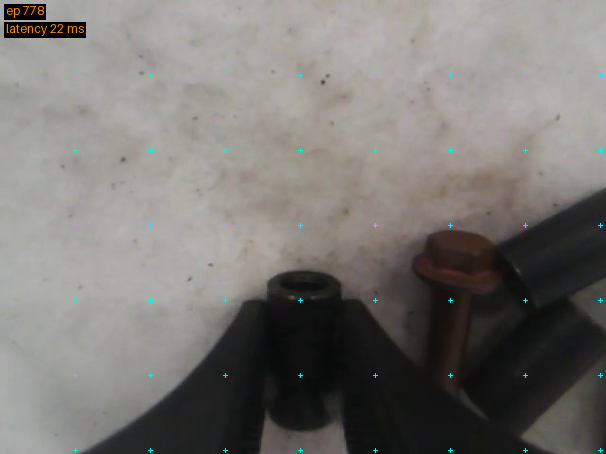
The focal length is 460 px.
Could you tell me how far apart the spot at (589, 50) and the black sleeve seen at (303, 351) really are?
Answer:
approx. 96 mm
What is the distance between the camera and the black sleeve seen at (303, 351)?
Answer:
approx. 105 mm
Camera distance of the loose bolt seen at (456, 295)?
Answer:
approx. 107 mm
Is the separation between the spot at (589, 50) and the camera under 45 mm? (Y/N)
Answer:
N
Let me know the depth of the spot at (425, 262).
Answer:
approx. 106 mm
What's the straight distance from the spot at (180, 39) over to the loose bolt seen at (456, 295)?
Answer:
approx. 86 mm
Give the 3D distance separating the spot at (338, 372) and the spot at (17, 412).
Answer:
approx. 87 mm
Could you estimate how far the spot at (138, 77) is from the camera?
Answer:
approx. 108 mm
